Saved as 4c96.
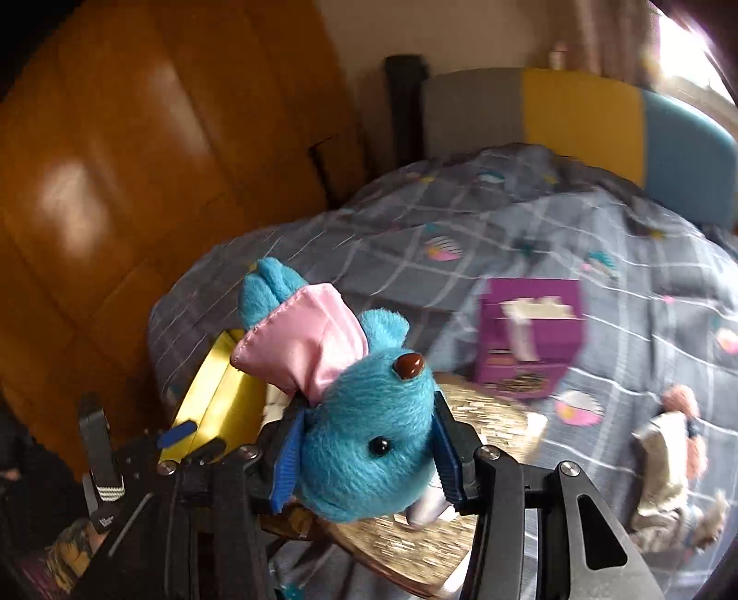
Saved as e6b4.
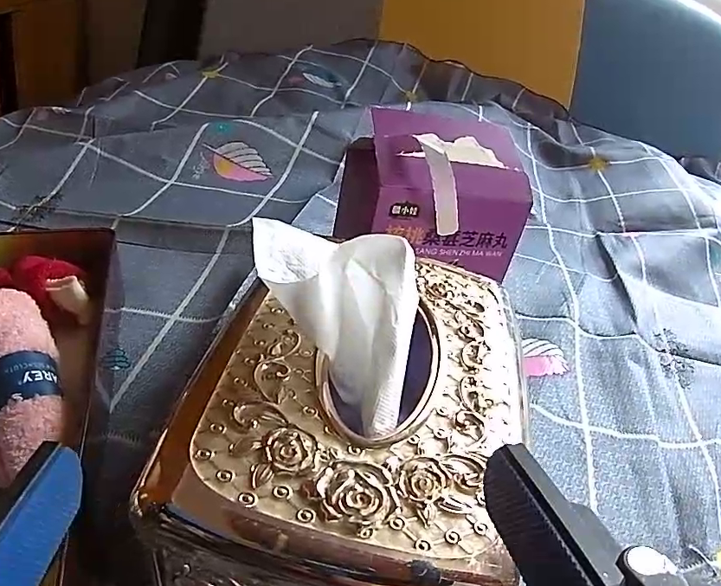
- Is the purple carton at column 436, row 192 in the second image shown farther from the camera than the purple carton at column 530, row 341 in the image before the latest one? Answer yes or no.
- yes
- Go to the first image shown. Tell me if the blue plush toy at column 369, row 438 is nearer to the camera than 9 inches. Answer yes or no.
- yes
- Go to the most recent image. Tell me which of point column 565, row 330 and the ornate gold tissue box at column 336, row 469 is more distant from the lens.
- point column 565, row 330
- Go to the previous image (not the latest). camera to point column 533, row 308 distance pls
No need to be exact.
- 8 inches
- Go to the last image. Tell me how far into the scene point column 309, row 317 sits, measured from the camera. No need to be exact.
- 6 inches
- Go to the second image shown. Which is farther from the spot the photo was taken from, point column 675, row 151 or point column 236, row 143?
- point column 675, row 151
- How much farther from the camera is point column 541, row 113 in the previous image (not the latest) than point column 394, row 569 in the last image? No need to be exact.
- 16 inches
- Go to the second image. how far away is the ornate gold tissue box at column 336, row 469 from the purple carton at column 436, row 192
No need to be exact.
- 7 inches
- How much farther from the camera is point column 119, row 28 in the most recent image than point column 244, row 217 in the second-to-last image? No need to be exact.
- 11 inches
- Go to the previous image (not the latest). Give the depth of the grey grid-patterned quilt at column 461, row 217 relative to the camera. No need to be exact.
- 19 inches
